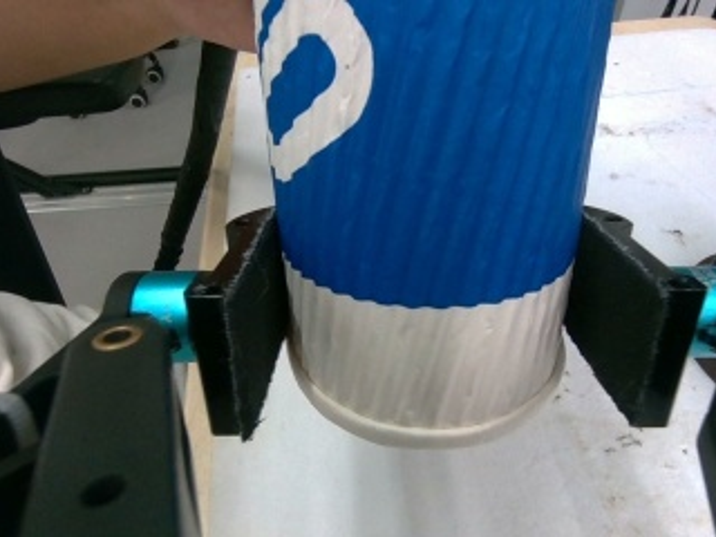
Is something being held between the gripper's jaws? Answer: Yes, there is an object between the two jaws.
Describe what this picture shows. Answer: A gripper with black pads is around a ribbed blue and white paper cup, upside down or upright, above a white tabletop, with part of a person's arm at the upper left.
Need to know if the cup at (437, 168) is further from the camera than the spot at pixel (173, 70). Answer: no
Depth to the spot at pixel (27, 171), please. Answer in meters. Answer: 1.356 metres
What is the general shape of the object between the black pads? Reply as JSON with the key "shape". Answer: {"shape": "tapered cylinder"}
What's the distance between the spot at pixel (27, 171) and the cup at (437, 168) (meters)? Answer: 1.589 metres
